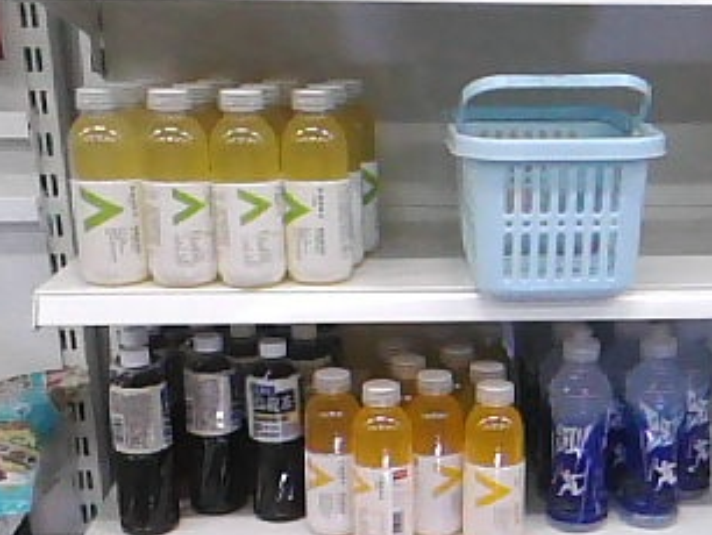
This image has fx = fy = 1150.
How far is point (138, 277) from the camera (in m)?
1.06
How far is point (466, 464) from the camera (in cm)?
113.1
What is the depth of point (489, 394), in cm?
112.7
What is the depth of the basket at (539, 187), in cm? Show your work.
Actual size ≈ 15.6 cm
Endpoints: (459, 187), (643, 187)
Size in the image = 643 - 459 = 184 px
Distance = focal length * actual size / size in the image = 1150 * 15.6 / 184 = 97.5 cm
